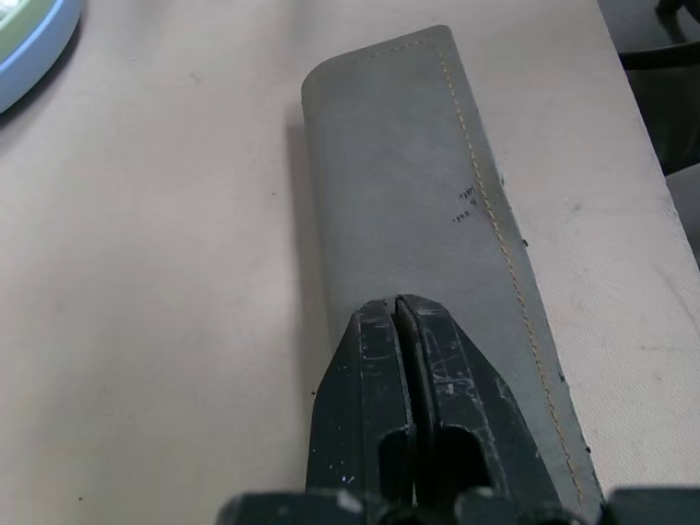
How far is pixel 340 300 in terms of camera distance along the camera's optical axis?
112 millimetres

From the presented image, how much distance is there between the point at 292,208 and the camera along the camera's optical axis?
0.509 ft

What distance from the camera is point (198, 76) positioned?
19.2 cm

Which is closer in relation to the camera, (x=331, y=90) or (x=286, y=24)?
(x=331, y=90)

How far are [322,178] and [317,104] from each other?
28 mm

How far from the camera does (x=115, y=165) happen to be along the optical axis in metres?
0.18

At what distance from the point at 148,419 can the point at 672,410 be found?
0.480ft

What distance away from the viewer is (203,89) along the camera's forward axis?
0.617 ft

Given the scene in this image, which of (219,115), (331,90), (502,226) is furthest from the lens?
(219,115)

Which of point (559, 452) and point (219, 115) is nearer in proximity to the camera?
point (559, 452)

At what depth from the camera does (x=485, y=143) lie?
0.12 m

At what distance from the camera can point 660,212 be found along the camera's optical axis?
12.8 cm

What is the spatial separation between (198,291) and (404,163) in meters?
0.08

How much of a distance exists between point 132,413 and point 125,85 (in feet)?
0.48

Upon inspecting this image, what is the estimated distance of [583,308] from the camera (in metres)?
0.12

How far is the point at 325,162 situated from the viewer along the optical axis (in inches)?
5.11

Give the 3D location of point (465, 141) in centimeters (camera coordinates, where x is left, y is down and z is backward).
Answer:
(-3.2, -3.4, -11.9)

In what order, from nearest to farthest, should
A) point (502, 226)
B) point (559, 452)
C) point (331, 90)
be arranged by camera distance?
point (559, 452) < point (502, 226) < point (331, 90)

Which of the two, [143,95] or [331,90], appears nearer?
[331,90]

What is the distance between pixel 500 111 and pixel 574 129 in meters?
0.03

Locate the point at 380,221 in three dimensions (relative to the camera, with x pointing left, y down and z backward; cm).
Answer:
(-0.8, -1.2, -11.7)

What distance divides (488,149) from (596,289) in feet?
0.17

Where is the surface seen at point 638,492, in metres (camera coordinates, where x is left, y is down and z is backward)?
(-0.033, 0.026, -0.049)
